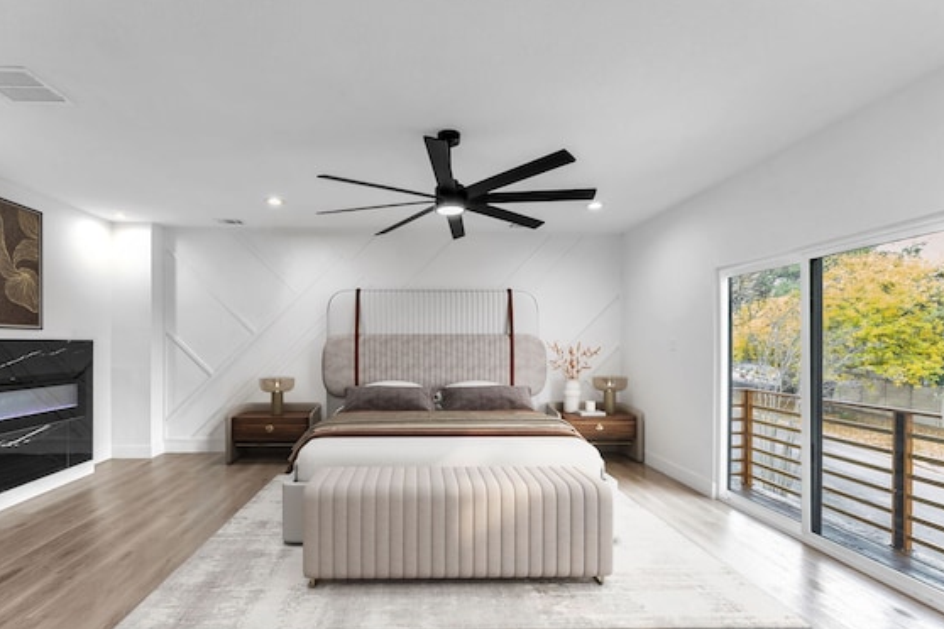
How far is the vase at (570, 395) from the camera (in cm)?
549.6
